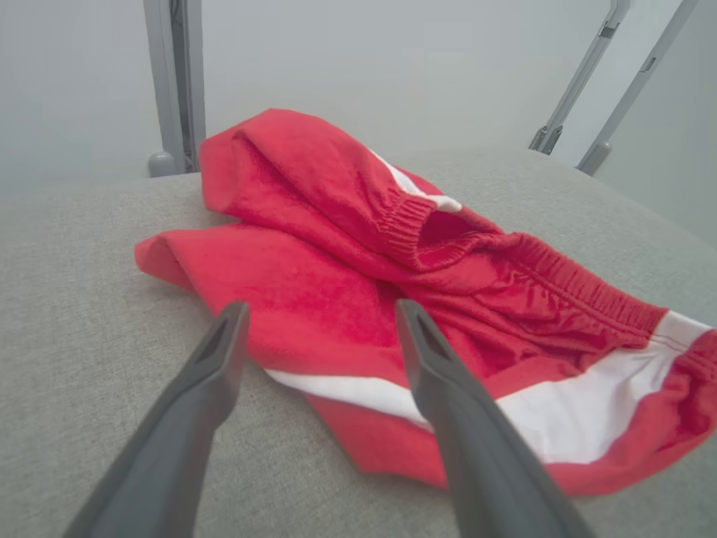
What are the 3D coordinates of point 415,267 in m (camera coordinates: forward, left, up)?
(0.168, -0.025, 0.001)

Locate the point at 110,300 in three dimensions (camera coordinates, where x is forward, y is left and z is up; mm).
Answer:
(175, 125, -16)

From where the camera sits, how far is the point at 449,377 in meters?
0.08

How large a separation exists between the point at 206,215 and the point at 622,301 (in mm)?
242

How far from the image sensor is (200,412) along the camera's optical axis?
0.233 ft

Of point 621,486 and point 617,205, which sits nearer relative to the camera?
point 621,486

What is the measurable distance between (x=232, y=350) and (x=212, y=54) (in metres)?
0.55

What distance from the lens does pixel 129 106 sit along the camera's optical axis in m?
0.47

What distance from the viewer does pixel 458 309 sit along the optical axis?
18.7cm

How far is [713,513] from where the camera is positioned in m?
0.18

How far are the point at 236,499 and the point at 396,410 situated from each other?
65 mm

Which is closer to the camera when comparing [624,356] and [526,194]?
[624,356]

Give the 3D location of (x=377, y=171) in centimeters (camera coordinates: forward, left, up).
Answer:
(17.2, -0.8, 4.6)

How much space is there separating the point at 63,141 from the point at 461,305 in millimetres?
548

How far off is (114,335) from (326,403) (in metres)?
0.10

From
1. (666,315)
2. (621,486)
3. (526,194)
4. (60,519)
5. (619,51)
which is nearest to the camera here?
(60,519)

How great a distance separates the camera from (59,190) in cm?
24.1

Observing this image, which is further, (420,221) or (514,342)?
(514,342)

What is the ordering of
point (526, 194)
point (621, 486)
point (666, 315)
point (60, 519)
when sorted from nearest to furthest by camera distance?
point (60, 519) → point (621, 486) → point (666, 315) → point (526, 194)

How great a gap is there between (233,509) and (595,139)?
1.20 metres

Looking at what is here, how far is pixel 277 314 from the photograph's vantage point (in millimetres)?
151

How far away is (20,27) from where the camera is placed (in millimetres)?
348

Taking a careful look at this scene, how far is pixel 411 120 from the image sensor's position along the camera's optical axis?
30.89 inches
